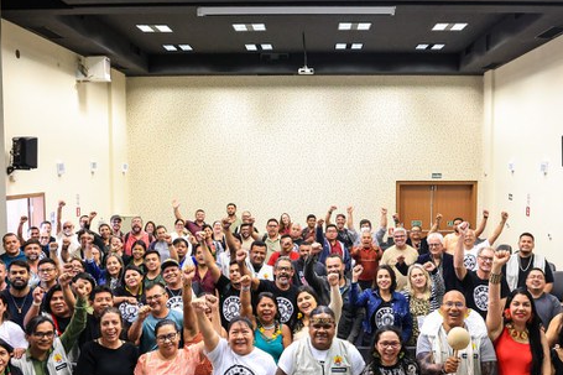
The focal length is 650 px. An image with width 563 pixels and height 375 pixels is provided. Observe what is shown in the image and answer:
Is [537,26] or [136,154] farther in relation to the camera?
[136,154]

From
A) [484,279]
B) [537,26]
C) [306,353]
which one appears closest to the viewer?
[306,353]

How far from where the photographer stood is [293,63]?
52.0 feet

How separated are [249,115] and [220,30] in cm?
373

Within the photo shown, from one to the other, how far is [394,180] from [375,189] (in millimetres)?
516

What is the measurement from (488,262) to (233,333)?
108 inches

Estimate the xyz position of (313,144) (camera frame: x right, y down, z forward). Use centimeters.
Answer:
(79, -106, 1610)

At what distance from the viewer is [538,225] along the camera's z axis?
12.3 m

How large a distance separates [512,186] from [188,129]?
7734 millimetres

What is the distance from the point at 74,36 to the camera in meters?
11.7

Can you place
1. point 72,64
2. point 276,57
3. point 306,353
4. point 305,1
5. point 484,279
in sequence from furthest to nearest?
point 276,57, point 72,64, point 305,1, point 484,279, point 306,353

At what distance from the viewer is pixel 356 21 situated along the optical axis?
37.9 ft

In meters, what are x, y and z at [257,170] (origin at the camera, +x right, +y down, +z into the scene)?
(-0.57, -0.42, 16.17)

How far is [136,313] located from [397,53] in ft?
38.1

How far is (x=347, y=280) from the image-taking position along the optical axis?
7.11 m

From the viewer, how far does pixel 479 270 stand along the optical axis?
20.1 feet

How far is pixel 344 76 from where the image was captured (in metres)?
16.0

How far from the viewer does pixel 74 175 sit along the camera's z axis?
13.1 meters

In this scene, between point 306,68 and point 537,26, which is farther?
point 306,68

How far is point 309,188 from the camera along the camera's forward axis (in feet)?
53.0

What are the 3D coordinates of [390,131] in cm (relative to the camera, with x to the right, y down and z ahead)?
(267, -136, 1602)

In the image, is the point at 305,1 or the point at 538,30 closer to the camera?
the point at 305,1

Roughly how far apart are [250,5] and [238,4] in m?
0.17
